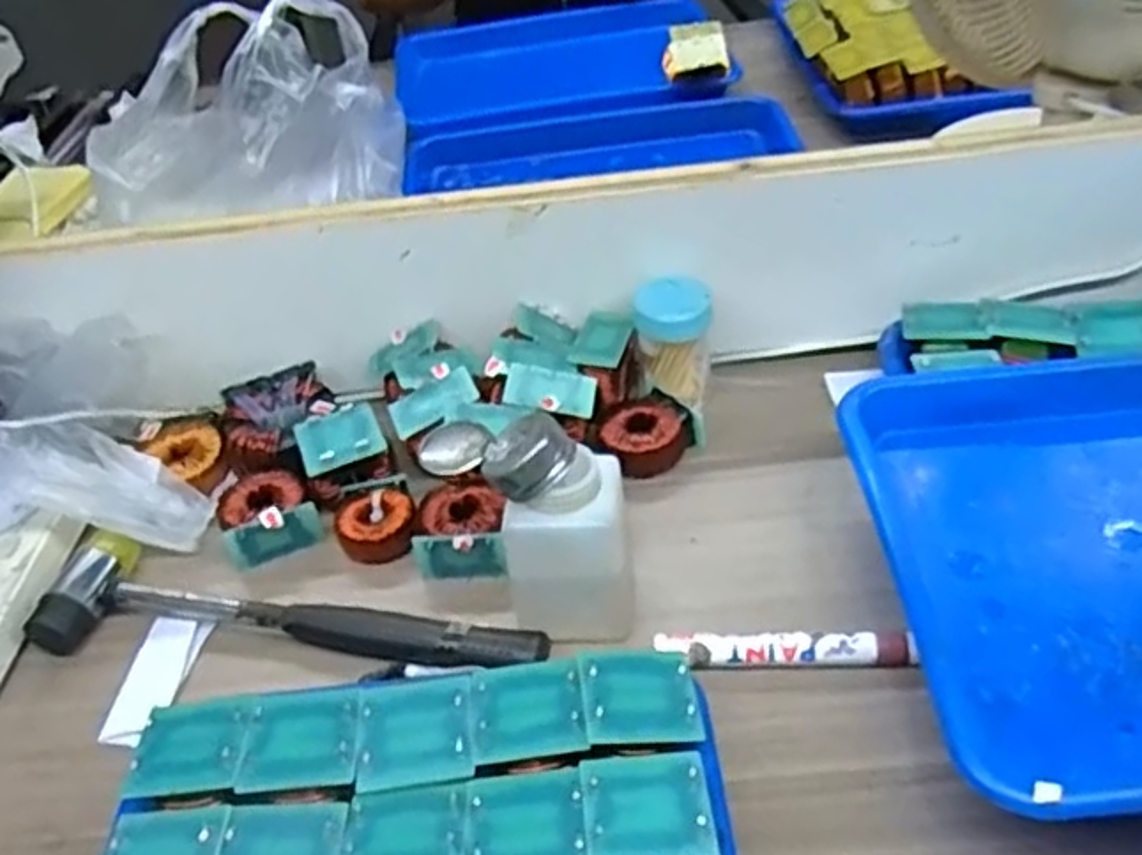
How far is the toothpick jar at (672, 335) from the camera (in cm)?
61.1
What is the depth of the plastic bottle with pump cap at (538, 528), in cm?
48.5
